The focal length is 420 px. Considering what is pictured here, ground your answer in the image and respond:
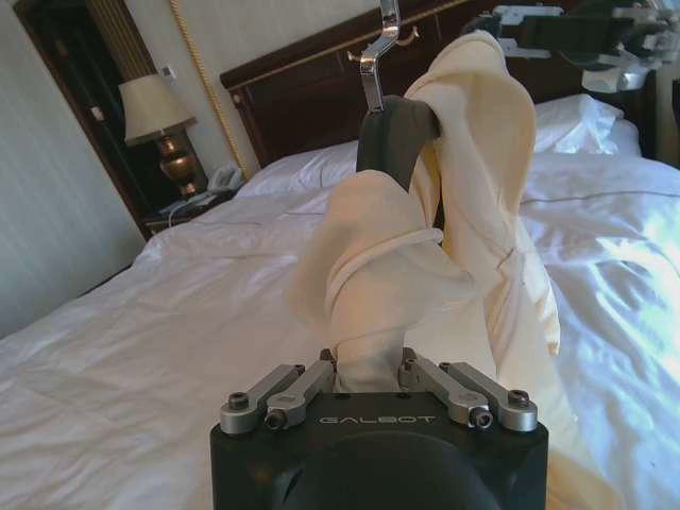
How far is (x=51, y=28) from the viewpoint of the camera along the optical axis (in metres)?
3.051

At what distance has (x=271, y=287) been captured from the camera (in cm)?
106.6

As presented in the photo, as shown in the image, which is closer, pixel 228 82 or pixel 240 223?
pixel 240 223

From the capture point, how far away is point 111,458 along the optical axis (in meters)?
0.676

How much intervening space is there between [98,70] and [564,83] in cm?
329.2

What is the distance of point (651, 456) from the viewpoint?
44.7 cm

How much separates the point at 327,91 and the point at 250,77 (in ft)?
1.545

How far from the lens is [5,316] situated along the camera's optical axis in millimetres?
2934

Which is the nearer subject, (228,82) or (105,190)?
(228,82)

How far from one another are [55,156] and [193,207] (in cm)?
169.2

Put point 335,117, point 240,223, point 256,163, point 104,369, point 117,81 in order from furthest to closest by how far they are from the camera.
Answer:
point 117,81
point 256,163
point 335,117
point 240,223
point 104,369

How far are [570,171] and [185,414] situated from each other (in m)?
0.974

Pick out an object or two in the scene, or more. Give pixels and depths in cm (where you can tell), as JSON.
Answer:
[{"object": "smooth white cloth duvet", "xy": [159, 319], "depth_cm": 114.0}, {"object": "smooth matt black curved hanger", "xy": [393, 133]}]

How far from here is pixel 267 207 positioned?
159.6 centimetres

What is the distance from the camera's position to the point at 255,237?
1.345 m

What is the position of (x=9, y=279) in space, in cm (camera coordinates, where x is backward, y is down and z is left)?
(-295.8, 13.7, 237.7)

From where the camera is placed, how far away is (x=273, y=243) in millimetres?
1276

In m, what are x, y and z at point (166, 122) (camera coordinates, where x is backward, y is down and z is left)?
(-2.399, -0.796, 1.014)
